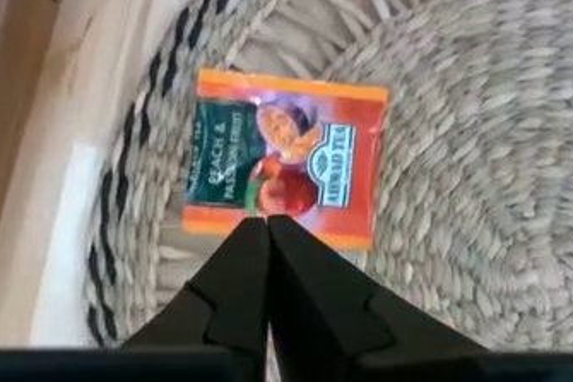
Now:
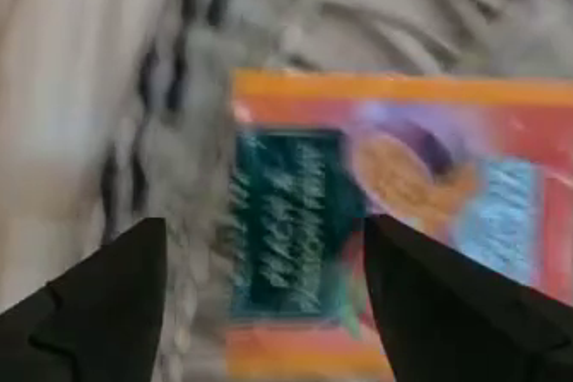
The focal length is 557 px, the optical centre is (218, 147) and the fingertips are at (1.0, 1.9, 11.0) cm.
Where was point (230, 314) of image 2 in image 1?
[186, 200]
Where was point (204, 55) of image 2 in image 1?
[184, 61]
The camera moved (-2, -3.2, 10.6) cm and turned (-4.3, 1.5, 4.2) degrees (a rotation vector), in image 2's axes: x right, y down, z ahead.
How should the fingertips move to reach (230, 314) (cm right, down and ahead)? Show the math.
Match in image 1: (186, 200)
Lens distortion: small
With the camera's turn undone = (186, 200) rotated by (4.3, -1.5, -4.2) degrees = (174, 161)
Parallax in y = 161 - 314 = -153 px
Pixels from centre = 161 - 147 = 14 px
Depth = (focal length * move down - pixels from centre * move ahead) / parallax = (557 * (-3.2) - 14 * 10.6) / (-153) = (-1782.4 - 148.4) / (-153) = -1930.8 / (-153) = 12.6 cm
Right of the camera = (x - centre x) * depth / focal length = (230 - 218) * 12.6 / 557 = 0.3 cm
Down from the camera = (y - centre y) * depth / focal length = (314 - 147) * 12.6 / 557 = 3.8 cm
From the fingertips = (right, down, depth) - fingertips = (0.3, 3.8, 12.6) - (1.0, 1.9, 11.0) = (-0.7, 1.9, 1.6) cm
Between the fingers? no
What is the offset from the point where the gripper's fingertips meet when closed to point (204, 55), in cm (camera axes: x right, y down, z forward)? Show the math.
Match in image 1: (184, 61)
Lens distortion: small
With the camera's turn undone = (184, 61) rotated by (4.3, -1.5, -4.2) degrees = (161, 21)
Parallax in x = 161 - 204 = -43 px
Pixels from centre = 161 - 218 = -57 px
Depth = (focal length * move right - pixels from centre * move ahead) / parallax = (557 * (-2) - (-57) * 10.6) / (-43) = (-1114 - (-604.2)) / (-43) = -509.8 / (-43) = 11.9 cm
Right of the camera = (x - centre x) * depth / focal length = (204 - 218) * 11.9 / 557 = -0.3 cm
Down from the camera = (y - centre y) * depth / focal length = (55 - 147) * 11.9 / 557 = -2.0 cm
From the fingertips = (right, down, depth) - fingertips = (-0.3, -2.0, 11.9) - (1.0, 1.9, 11.0) = (-1.3, -3.9, 0.9) cm
Between the fingers? no
